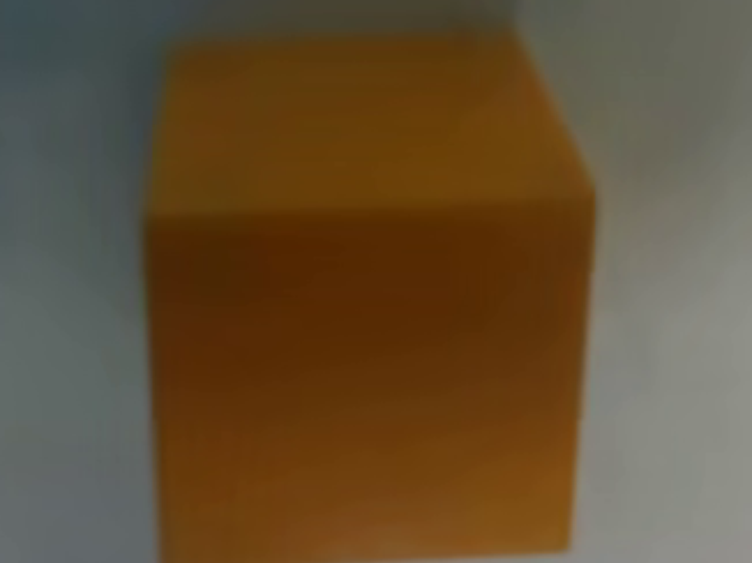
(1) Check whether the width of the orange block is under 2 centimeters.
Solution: no
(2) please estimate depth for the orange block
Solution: approximately 11.6 centimeters
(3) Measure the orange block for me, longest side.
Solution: approximately 5.7 centimeters
